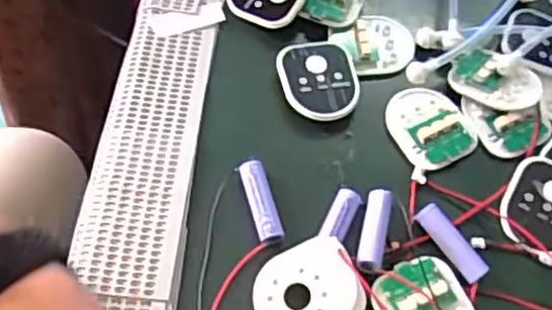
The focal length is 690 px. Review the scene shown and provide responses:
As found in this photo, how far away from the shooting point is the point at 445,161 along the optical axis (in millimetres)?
429

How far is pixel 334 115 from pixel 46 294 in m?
0.224

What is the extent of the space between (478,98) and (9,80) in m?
0.548

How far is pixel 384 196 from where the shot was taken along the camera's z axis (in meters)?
0.410

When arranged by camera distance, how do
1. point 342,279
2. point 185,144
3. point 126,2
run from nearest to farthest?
point 342,279, point 185,144, point 126,2

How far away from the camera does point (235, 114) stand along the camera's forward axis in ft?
1.443

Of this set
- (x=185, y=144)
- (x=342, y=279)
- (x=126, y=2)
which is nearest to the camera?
(x=342, y=279)

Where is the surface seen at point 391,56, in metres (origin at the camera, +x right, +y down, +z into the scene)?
(0.079, -0.068, 0.467)

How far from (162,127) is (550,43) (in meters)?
0.270

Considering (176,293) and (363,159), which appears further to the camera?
(363,159)

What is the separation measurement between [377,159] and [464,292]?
0.320ft

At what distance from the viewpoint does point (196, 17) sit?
47.8 cm

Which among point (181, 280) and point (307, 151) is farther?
point (307, 151)

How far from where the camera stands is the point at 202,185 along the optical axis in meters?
0.414

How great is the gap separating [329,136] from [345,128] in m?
0.012

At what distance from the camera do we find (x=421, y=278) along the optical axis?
0.383 meters

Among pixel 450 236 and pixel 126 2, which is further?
pixel 126 2

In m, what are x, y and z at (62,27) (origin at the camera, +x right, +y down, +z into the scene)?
(-0.230, -0.138, 0.746)

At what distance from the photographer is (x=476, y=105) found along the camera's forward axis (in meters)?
0.449

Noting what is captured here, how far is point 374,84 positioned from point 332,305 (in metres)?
0.160

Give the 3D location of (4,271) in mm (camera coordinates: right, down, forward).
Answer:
(-101, 43, 261)

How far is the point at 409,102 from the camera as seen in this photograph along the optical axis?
44.8 cm

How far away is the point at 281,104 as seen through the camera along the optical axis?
44.6 centimetres
